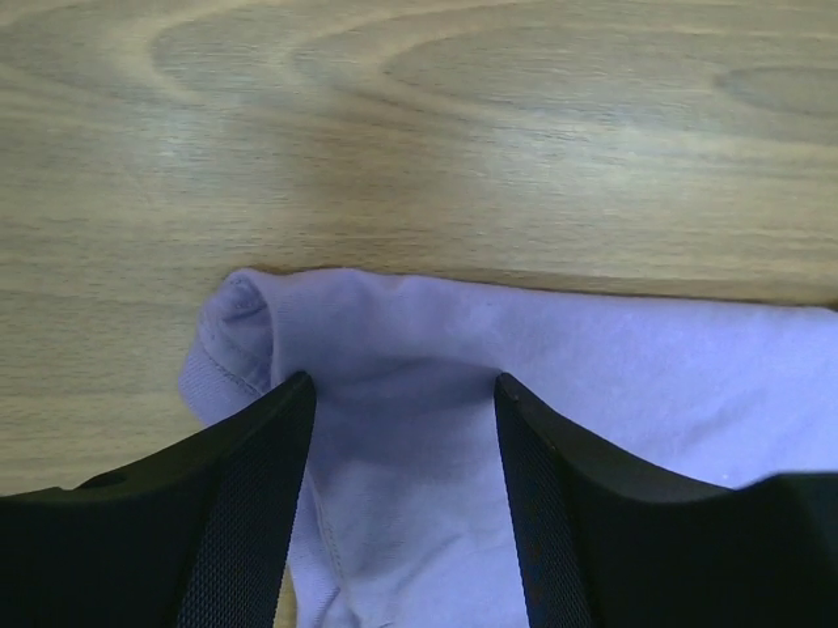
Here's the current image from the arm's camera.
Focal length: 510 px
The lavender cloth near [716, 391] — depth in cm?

I'd say 16.3cm.

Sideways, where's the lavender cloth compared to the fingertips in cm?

Just about 10.1cm to the right.

